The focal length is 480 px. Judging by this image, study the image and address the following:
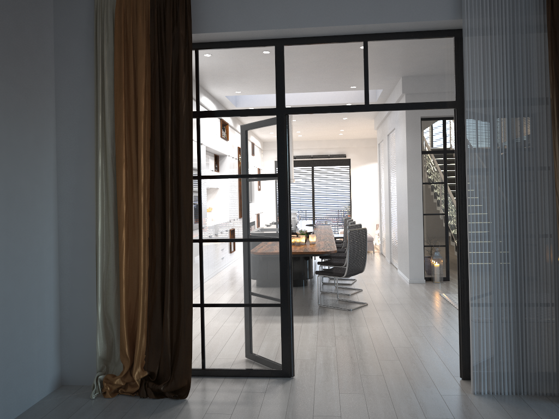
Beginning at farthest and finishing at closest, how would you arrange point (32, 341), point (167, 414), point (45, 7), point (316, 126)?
point (316, 126) > point (45, 7) > point (32, 341) > point (167, 414)

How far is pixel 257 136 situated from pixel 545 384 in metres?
2.77

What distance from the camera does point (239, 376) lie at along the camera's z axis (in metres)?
3.88

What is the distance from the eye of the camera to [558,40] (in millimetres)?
3326

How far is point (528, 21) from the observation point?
3.45 meters

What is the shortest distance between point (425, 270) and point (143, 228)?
5.68 metres

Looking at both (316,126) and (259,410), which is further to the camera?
(316,126)

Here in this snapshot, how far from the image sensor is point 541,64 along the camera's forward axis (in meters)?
3.43

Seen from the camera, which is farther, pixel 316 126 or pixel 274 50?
pixel 316 126

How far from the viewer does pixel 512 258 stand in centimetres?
345

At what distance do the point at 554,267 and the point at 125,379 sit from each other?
10.5ft

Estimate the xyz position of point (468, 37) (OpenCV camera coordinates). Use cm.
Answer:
(136, -115, 349)

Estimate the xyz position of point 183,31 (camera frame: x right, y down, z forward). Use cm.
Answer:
(-71, -123, 360)

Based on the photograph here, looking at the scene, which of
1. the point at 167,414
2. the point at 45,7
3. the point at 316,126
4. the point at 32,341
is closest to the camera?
the point at 167,414

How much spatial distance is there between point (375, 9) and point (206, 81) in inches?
55.7

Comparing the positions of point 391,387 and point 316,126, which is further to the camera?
point 316,126

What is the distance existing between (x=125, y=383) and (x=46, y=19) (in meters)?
2.82

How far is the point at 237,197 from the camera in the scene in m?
3.89

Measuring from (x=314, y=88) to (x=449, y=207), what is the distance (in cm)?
679

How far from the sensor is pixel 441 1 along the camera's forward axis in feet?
11.6

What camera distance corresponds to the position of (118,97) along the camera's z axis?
3681mm

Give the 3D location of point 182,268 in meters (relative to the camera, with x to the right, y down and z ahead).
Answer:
(-0.71, 0.52, 3.52)

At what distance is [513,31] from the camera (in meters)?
3.46
